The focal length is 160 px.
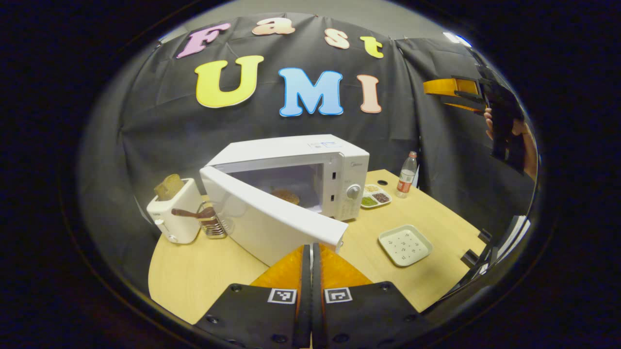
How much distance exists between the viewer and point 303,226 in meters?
0.15

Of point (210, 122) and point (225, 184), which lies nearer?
point (225, 184)

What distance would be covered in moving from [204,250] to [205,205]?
16.9 cm

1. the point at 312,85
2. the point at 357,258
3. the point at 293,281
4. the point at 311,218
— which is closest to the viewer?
the point at 293,281

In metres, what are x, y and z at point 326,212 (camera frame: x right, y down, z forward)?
(0.053, 0.128, 0.489)

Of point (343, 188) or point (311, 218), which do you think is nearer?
point (311, 218)

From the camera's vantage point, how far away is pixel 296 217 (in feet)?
0.54

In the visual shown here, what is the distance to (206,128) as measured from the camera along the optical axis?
541 millimetres

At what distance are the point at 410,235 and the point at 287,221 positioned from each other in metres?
0.47

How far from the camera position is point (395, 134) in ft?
2.96

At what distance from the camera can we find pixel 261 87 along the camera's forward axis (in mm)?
587

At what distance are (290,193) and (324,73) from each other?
723 millimetres

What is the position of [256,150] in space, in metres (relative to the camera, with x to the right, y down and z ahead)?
(-0.149, -0.085, 0.410)

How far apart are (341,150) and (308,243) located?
304mm

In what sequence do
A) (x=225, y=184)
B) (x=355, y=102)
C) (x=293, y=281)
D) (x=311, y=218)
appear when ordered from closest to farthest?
(x=293, y=281) < (x=311, y=218) < (x=225, y=184) < (x=355, y=102)

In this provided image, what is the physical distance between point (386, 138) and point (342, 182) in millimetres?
730

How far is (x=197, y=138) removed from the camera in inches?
21.00

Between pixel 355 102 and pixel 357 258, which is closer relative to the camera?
pixel 357 258

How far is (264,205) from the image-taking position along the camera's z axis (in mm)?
181

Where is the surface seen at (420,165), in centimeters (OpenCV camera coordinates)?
(76.5, -10.1, 87.8)

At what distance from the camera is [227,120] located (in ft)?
1.89

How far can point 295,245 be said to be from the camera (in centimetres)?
17.1

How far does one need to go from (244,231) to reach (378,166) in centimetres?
96.4
